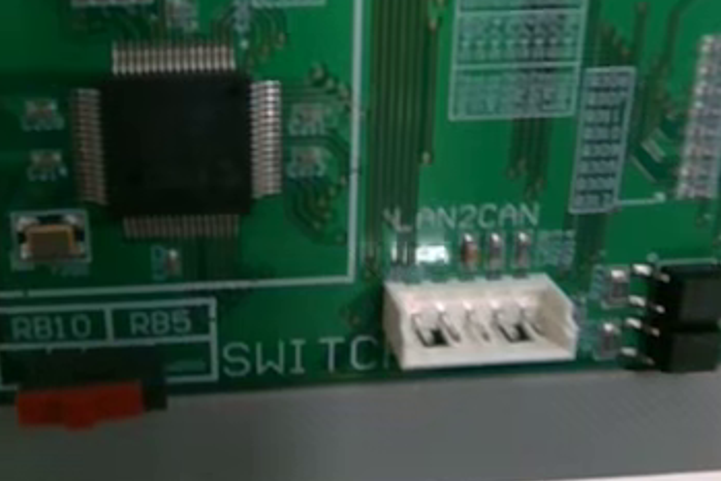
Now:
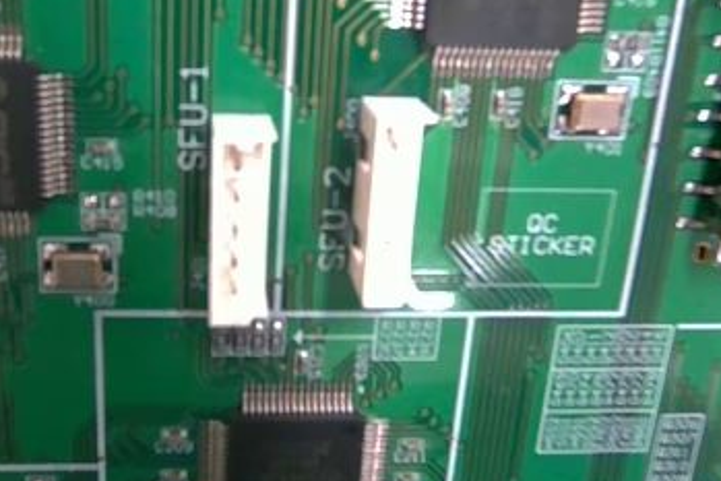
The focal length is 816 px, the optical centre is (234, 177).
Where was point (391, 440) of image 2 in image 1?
[284, 107]
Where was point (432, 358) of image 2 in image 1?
[320, 2]
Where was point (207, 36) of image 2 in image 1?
out of view
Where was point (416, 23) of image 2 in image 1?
out of view
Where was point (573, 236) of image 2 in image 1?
out of view
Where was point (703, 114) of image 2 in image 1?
out of view
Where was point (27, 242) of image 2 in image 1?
out of view
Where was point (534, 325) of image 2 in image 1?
out of view
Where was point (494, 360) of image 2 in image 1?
[391, 3]
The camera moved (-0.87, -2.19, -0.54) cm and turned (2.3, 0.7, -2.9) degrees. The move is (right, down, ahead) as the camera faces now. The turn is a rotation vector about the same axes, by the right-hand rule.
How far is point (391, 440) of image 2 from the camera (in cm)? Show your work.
In image 1: (284, 107)
Lens distortion: small
Corrected for the turn = (284, 107) rotated by (-2.3, -0.7, 2.9) degrees = (277, 142)
Parallax in y = 142 - 440 = -298 px
Pixels from centre = 142 - 177 = -35 px
Depth = (focal length * move down - pixels from centre * move ahead) / parallax = (816 * (-2.19) - (-35) * (-0.54)) / (-298) = (-1787.04 - 18.9) / (-298) = -1805.94 / (-298) = 6.1 cm
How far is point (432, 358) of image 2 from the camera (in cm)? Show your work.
In image 1: (320, 2)
Lens distortion: small
Corrected for the turn = (320, 2) rotated by (-2.3, -0.7, 2.9) degrees = (317, 40)
Parallax in y = 40 - 358 = -318 px
Pixels from centre = 40 - 177 = -137 px
Depth = (focal length * move down - pixels from centre * move ahead) / parallax = (816 * (-2.19) - (-137) * (-0.54)) / (-318) = (-1787.04 - 73.98) / (-318) = -1861.02 / (-318) = 5.9 cm
